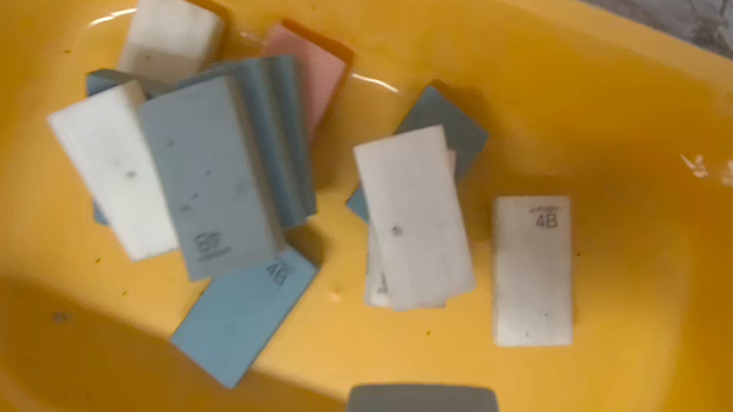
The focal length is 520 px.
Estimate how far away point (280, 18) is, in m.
0.160
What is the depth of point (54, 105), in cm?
16.7
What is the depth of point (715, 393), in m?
0.150
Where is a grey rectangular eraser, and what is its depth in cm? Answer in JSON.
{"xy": [194, 121], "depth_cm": 12.9}
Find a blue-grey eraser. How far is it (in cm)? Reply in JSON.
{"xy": [241, 310], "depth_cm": 15.9}
